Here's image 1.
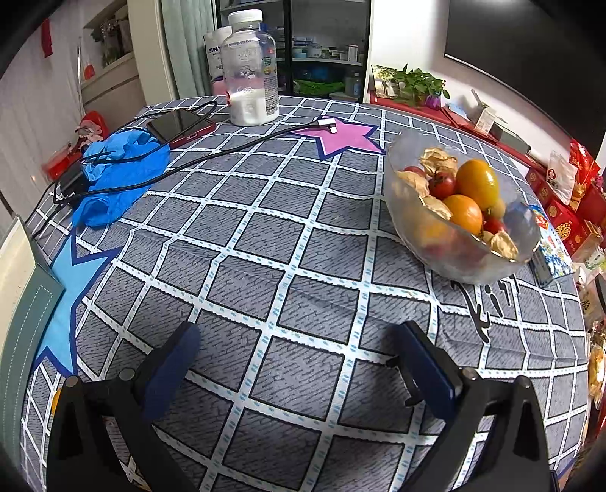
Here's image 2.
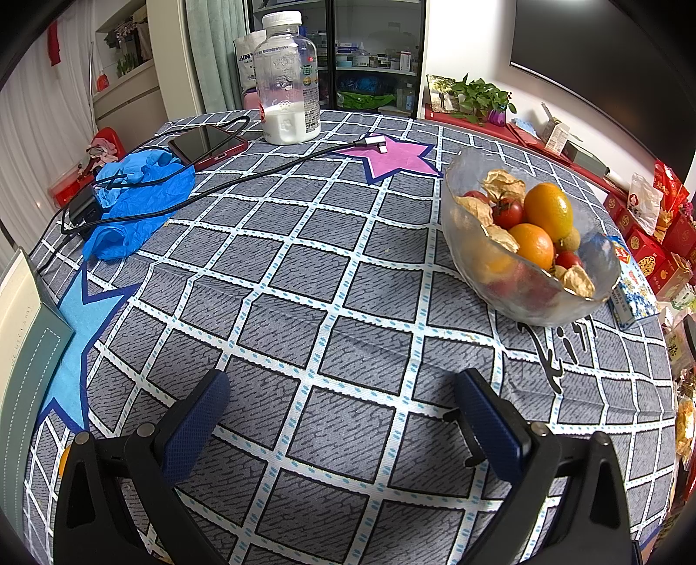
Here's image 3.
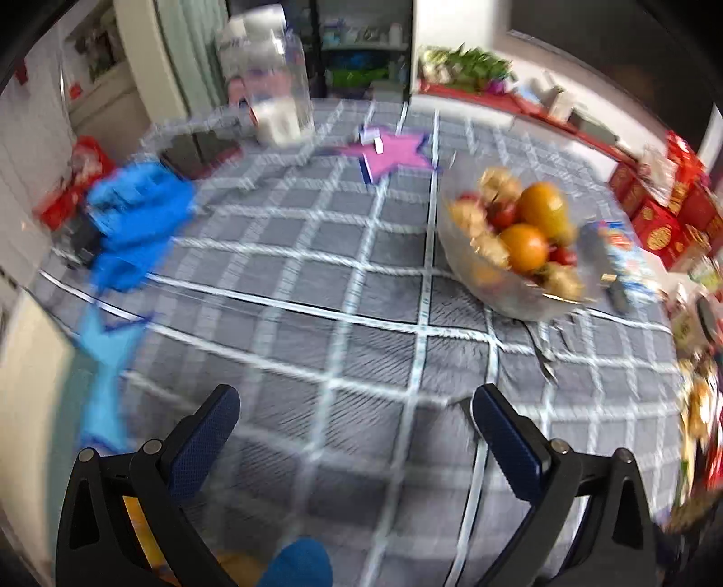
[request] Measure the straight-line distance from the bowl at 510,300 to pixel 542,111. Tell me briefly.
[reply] approx 170.3 cm
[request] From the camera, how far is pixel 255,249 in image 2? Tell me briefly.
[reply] Around 16.1 cm.
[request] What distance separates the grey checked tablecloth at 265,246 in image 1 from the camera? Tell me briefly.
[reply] Close to 14.6 cm.
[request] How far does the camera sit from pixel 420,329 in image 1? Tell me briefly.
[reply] Depth: 9.4 cm.
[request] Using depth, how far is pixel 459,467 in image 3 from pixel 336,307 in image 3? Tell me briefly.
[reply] Approximately 11.5 cm.
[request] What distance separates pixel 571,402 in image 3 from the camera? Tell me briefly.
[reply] 13.1 cm.
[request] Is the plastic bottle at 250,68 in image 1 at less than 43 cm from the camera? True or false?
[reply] True
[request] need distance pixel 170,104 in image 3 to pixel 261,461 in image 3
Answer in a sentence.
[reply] My estimate is 198.5 cm.
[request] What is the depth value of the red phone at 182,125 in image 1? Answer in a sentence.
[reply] I'd say 26.7 cm.
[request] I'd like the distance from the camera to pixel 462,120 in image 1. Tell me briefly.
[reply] Looks like 111.0 cm.
